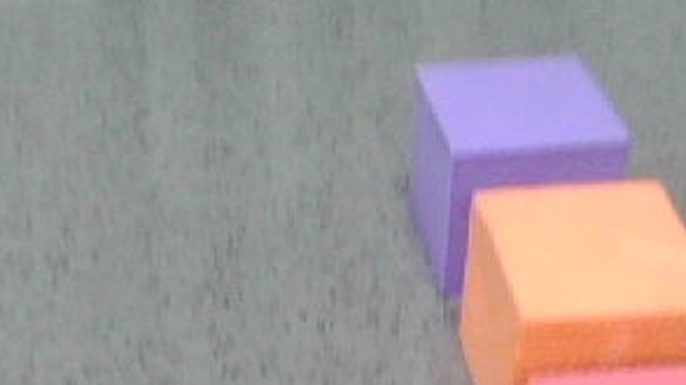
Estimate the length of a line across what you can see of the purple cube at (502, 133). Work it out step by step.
True span ≈ 7.8 cm
Edge pixels: (411, 198), (590, 72)
Span in pixels = √((590 - 411)² + (198 - 72)²) = 219 px
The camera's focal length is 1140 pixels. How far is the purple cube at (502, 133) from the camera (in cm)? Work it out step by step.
Distance = focal length × true span / span in pixels = 1140 × 7.8 / 219 = 40.6 cm
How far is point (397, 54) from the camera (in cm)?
53.7
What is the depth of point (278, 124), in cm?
48.5
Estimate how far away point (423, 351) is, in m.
0.379
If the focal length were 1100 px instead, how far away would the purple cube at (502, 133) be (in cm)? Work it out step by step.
Distance = focal length × true span / span in pixels = 1100 × 7.8 / 219 = 39.2 cm
